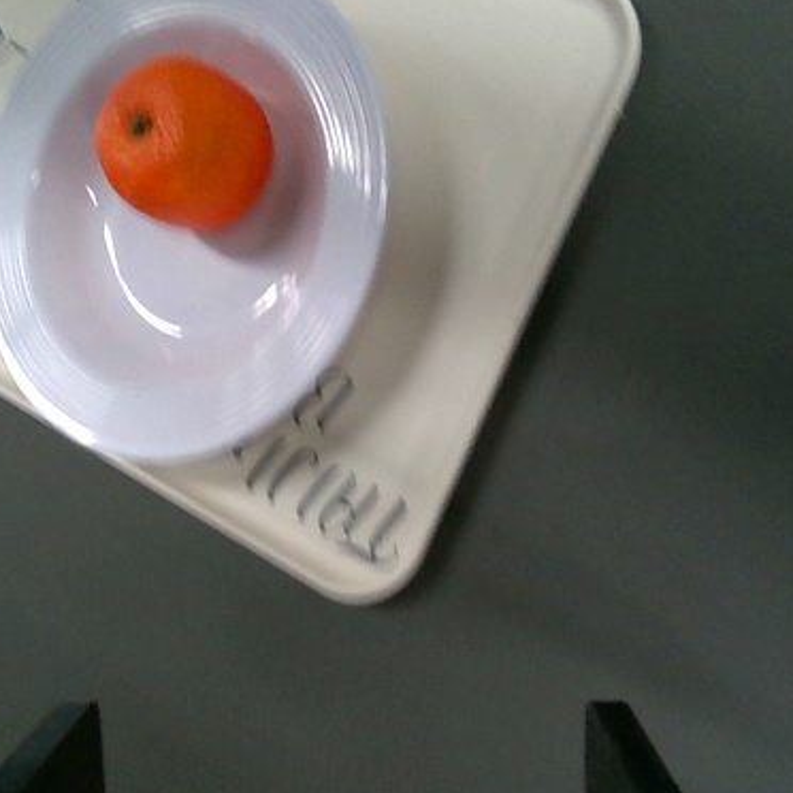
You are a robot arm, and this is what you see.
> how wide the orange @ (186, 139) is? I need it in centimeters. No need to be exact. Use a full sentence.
The width across the orange @ (186, 139) works out to 7 cm.
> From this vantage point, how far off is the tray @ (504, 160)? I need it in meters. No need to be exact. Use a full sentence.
The range from the camera to the tray @ (504, 160) is 0.33 m.
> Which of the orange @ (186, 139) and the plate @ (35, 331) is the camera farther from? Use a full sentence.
In this photo, of the orange @ (186, 139) and the plate @ (35, 331), the more distant one is the plate.
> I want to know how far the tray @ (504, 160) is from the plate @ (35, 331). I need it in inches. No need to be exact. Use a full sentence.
Taking depth into account, the tray @ (504, 160) and the plate @ (35, 331) are 10 in apart.
